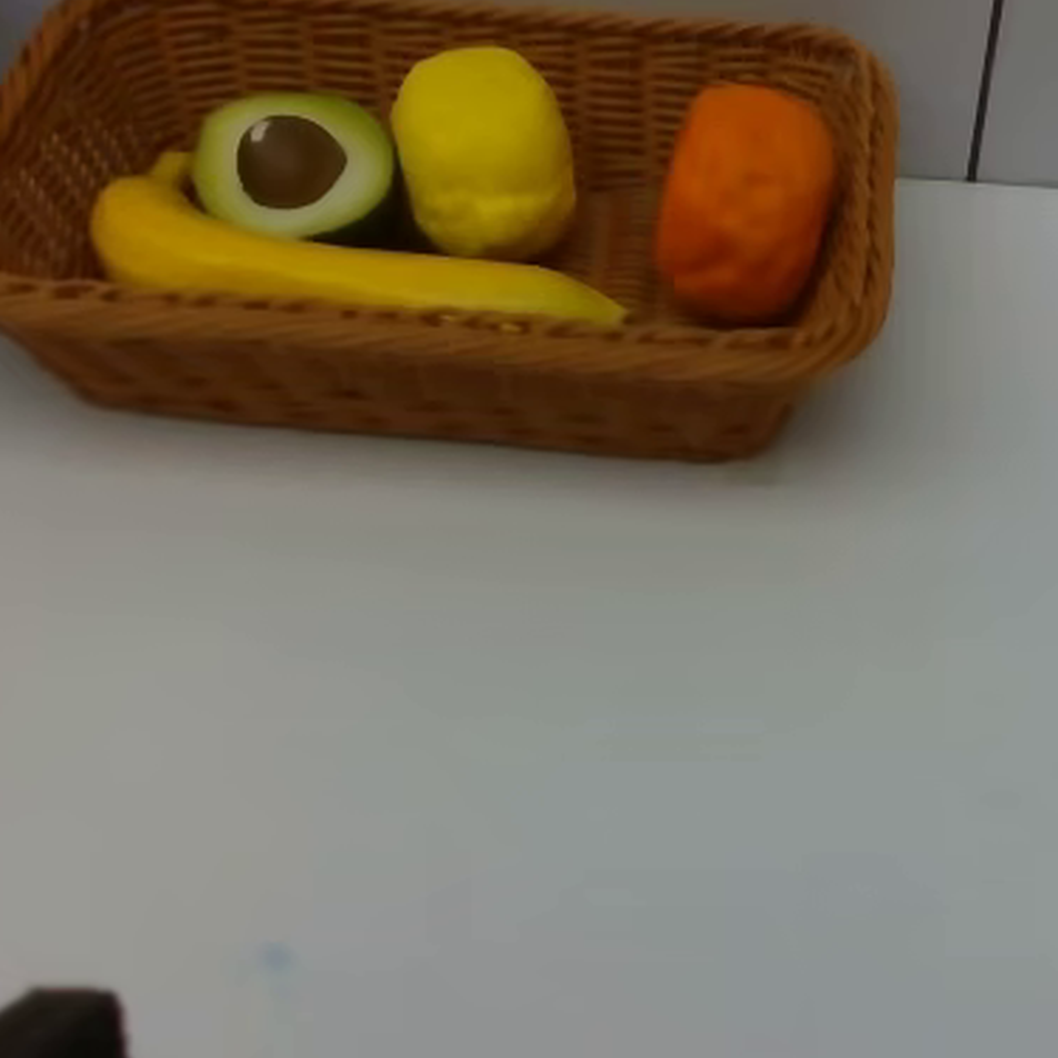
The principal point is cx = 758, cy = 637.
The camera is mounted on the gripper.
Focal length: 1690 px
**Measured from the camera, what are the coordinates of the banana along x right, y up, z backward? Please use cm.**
(-19.3, 12.4, -54.3)

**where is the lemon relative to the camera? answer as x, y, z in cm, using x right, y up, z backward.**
(-9.2, 16.7, -55.2)

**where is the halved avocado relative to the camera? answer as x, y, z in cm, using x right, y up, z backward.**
(-15.2, 15.3, -55.9)

